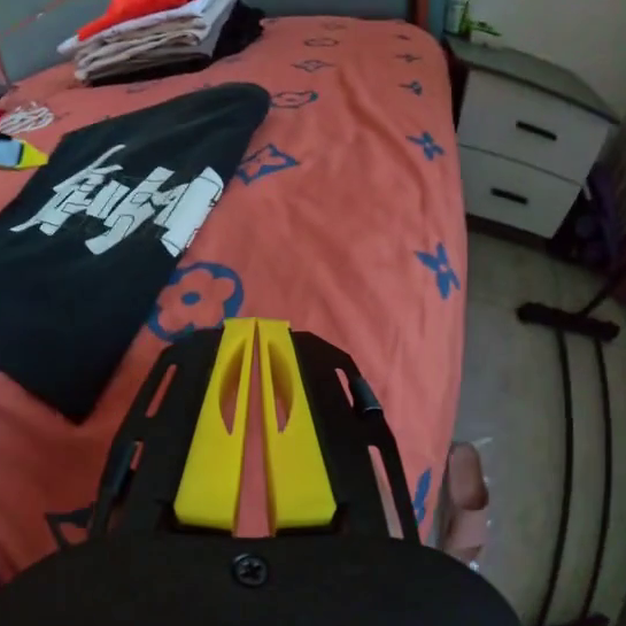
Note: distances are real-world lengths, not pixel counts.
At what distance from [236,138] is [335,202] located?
0.159 m

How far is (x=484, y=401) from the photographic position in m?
0.953

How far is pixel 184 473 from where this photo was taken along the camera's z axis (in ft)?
0.200

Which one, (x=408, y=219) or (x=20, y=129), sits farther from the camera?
(x=20, y=129)

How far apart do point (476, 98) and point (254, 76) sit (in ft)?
2.399

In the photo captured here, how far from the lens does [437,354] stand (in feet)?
0.836

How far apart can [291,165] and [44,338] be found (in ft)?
1.041

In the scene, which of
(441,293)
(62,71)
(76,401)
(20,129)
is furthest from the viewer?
(62,71)

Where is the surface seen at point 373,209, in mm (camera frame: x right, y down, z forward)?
(62, -101, 313)

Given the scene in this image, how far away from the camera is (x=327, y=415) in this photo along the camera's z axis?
0.082 m

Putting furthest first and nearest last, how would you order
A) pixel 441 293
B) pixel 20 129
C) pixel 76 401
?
pixel 20 129
pixel 441 293
pixel 76 401

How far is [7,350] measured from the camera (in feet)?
0.709

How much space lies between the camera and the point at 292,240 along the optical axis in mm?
291

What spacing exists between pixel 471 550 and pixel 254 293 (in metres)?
0.978

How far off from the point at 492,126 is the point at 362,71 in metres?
0.646

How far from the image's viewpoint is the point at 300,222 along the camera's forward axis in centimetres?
30.2

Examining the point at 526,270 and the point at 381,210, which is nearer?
the point at 381,210

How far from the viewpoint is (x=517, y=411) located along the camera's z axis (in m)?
0.932

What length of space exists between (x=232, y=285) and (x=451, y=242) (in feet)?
0.727

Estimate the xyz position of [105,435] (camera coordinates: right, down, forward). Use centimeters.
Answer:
(-15.4, 9.5, 19.8)

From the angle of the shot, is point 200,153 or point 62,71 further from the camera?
point 62,71

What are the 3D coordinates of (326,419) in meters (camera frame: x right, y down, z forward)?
(0.004, 0.027, 0.080)

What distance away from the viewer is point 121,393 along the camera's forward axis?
8.50 inches
